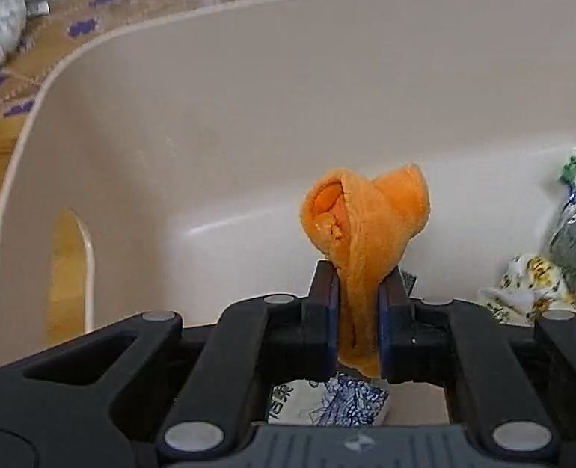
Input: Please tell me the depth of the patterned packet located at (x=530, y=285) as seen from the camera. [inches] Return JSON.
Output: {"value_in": 9.5}
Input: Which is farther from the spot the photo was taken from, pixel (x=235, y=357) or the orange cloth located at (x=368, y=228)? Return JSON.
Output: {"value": "orange cloth located at (x=368, y=228)"}
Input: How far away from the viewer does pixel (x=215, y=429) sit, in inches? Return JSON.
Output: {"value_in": 2.7}
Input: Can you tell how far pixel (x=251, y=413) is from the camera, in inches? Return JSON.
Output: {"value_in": 3.0}
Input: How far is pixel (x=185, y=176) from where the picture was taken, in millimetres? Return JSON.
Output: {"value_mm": 281}
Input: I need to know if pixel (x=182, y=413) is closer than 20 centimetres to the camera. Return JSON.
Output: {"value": true}
